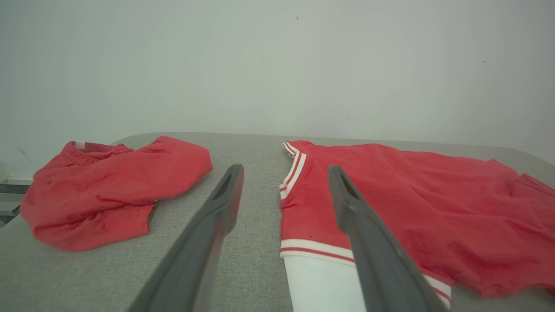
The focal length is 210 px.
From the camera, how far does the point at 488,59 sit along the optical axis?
1.953 feet

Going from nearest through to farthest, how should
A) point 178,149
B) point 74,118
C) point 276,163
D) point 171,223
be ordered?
point 171,223 → point 178,149 → point 276,163 → point 74,118

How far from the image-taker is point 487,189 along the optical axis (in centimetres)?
29.4

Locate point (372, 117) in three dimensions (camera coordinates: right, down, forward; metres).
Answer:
(0.294, -0.101, 0.655)

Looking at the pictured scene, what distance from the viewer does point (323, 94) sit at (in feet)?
2.01

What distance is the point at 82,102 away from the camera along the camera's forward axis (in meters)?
0.58

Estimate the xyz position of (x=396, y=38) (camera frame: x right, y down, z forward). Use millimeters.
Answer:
(319, -298, 556)

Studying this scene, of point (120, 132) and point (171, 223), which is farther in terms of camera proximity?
point (120, 132)

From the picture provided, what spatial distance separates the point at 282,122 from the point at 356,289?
0.51 metres

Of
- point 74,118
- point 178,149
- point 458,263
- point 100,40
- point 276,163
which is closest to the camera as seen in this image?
point 458,263

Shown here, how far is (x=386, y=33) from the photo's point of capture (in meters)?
0.55

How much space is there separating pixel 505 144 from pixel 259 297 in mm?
1022

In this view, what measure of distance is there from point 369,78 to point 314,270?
0.56m

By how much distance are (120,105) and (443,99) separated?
3.163 ft

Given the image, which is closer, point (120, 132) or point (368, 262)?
point (368, 262)

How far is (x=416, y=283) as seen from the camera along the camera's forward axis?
0.180ft

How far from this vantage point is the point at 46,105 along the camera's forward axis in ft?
1.90

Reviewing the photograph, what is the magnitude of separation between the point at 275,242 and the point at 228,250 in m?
0.05

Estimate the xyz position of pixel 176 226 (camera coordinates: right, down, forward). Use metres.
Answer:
(-0.112, 0.085, 0.233)

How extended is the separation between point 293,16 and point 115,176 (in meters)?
0.51

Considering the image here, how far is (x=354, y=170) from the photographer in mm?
302

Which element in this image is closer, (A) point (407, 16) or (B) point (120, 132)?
(A) point (407, 16)

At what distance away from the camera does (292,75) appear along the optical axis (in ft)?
1.91
